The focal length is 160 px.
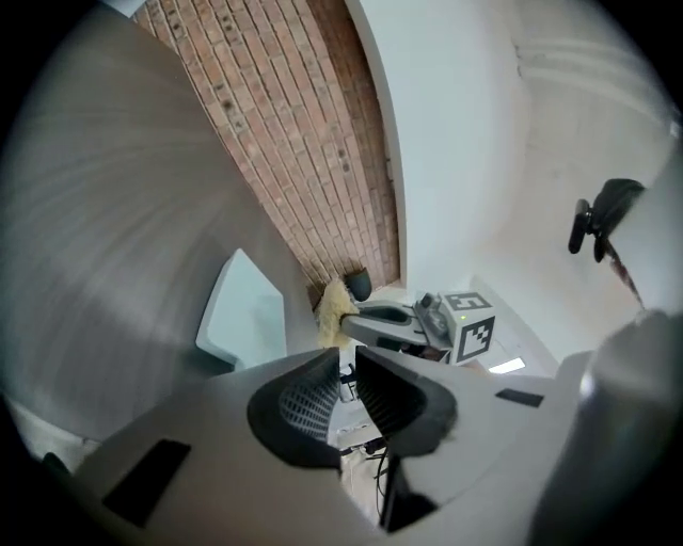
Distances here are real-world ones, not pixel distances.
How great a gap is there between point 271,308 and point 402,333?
0.265 meters

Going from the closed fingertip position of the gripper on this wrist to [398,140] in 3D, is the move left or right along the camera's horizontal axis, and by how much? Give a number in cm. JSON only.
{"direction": "right", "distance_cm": 22.6}

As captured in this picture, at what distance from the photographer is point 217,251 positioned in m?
0.261

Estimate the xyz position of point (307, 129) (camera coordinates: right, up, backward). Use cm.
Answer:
(-15.1, 58.4, -53.4)

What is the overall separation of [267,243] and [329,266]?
1.776ft

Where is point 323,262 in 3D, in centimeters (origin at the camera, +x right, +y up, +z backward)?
(-13.1, 4.8, -102.7)

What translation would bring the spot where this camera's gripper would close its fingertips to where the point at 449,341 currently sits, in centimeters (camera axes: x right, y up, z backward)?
(10.9, -2.6, -4.3)

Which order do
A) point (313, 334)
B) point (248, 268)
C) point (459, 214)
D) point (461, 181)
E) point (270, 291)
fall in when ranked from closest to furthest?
point (248, 268) < point (270, 291) < point (313, 334) < point (461, 181) < point (459, 214)

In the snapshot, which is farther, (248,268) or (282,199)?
(282,199)

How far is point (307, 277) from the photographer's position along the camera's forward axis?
105.4cm

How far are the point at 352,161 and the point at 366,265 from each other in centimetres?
71.2

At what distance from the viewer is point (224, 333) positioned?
0.561 feet

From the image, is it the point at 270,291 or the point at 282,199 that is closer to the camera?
the point at 270,291

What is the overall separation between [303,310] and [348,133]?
2.603 ft

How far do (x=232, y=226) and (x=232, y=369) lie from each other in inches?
12.89

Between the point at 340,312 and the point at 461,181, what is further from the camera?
the point at 461,181

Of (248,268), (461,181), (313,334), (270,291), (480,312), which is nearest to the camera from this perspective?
(480,312)

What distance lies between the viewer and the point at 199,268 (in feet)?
0.653

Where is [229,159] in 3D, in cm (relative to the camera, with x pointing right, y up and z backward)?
(-44.1, 43.0, -47.2)

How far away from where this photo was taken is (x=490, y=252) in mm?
1434

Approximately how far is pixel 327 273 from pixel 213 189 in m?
0.841

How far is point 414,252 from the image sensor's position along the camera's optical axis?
42.94 inches

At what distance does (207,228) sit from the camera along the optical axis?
0.250 metres

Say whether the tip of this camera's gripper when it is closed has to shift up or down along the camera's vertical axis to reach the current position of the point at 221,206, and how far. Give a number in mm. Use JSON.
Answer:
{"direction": "up", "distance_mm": 213}

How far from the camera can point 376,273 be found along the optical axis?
130.2 centimetres

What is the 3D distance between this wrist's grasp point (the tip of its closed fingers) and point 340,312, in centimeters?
8.2

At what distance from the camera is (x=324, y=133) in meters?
0.568
